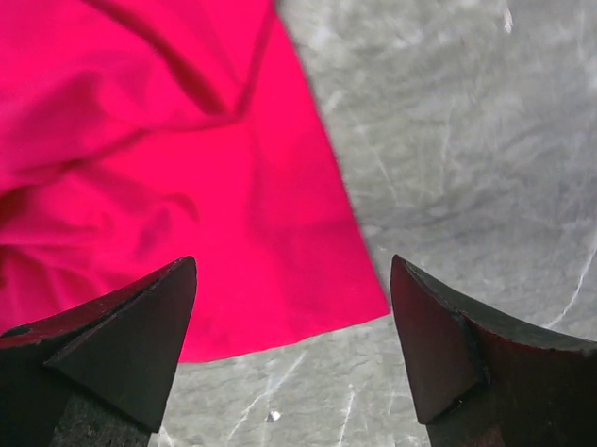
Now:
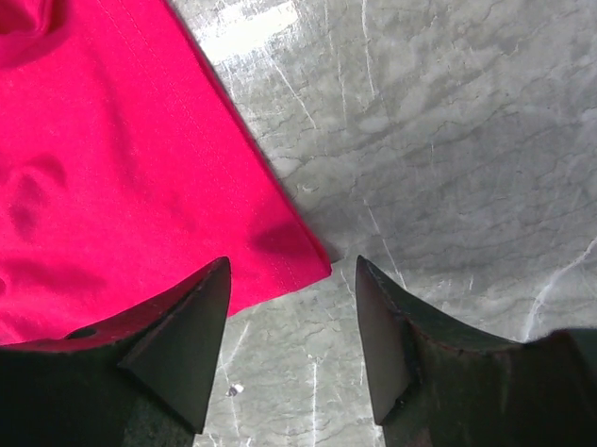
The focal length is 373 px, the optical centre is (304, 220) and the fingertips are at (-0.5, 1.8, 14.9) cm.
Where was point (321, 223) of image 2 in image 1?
[387, 274]
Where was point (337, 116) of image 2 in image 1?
[415, 203]
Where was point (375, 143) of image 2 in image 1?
[436, 224]
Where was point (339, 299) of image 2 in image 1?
[387, 336]
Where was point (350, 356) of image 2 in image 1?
[384, 387]
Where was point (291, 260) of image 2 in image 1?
[357, 298]
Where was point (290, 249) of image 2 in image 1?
[360, 290]
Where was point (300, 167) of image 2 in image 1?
[381, 232]
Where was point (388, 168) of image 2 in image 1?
[441, 241]
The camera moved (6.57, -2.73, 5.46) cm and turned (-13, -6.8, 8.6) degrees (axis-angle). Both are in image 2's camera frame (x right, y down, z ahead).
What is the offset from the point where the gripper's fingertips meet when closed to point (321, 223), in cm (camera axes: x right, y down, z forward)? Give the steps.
Match in image 1: (387, 274)
Lens distortion: small
With the camera's turn undone = (387, 274) rotated by (13, 6.8, -8.6) degrees = (436, 173)
Shift in x = 436 - 321 = 115 px
Pixels from centre = 436 - 304 = 132 px
Depth = (focal length × move right - pixels from centre × move ahead) / shift = (373 × 6.57 - 132 × 5.46) / 115 = (2450.61 - 720.72) / 115 = 1729.89 / 115 = 15.0 cm
Right of the camera = (x - centre x) × depth / focal length = (321 - 304) × 15.0 / 373 = 0.7 cm
Down from the camera = (y - centre y) × depth / focal length = (223 - 220) × 15.0 / 373 = 0.1 cm
Offset = (right, down, depth) - fingertips = (0.7, 0.1, 15.0) - (-0.5, 1.8, 14.9) = (1.2, -1.7, 0.1) cm
Between the fingers? maybe
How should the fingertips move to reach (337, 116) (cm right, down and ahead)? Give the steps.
Match in image 1: (415, 203)
Lens distortion: small
With the camera's turn undone = (415, 203) rotated by (13, 6.8, -8.6) degrees = (460, 91)
Shift in x = 460 - 337 = 123 px
Pixels from centre = 460 - 304 = 156 px
Depth = (focal length × move right - pixels from centre × move ahead) / shift = (373 × 6.57 - 156 × 5.46) / 123 = (2450.61 - 851.76) / 123 = 1598.85 / 123 = 13.0 cm
Right of the camera = (x - centre x) × depth / focal length = (337 - 304) × 13.0 / 373 = 1.2 cm
Down from the camera = (y - centre y) × depth / focal length = (116 - 220) × 13.0 / 373 = -3.6 cm
Offset = (right, down, depth) - fingertips = (1.2, -3.6, 13.0) - (-0.5, 1.8, 14.9) = (1.7, -5.4, -1.9) cm
Between the fingers? no
